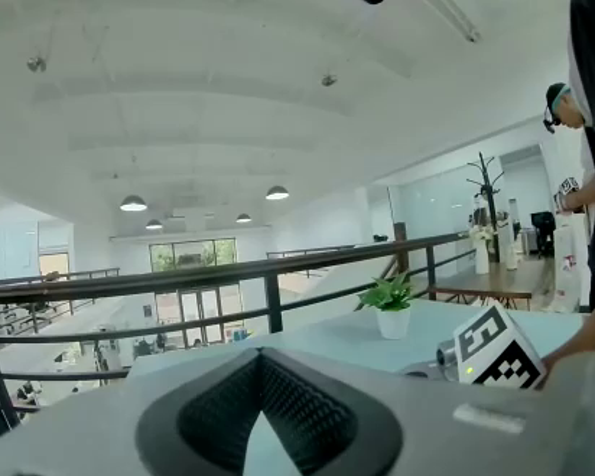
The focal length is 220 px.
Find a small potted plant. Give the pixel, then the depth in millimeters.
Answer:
(389, 305), 646 millimeters

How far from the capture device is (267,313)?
0.980 meters

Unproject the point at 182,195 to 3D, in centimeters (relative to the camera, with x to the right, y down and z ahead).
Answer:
(-323.7, -125.4, 559.0)

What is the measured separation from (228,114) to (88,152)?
315.2cm

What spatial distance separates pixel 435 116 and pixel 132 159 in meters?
5.816

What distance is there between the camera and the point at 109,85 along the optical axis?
2069 mm

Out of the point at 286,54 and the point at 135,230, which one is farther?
the point at 135,230

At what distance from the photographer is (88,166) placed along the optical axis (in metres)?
3.484

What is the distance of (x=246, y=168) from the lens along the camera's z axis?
18.750 feet

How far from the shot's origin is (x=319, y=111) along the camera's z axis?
411.8 centimetres

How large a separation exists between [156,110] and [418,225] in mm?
6139

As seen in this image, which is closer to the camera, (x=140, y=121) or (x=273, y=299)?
(x=273, y=299)

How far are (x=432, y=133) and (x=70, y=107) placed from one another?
5666 millimetres

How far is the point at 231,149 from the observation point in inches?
185.39

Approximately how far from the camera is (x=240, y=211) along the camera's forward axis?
21.201ft

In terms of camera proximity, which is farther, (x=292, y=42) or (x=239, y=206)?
(x=239, y=206)

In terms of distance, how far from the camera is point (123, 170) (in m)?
4.092

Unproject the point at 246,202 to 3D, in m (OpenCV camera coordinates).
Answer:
(-1.539, -1.094, 6.451)
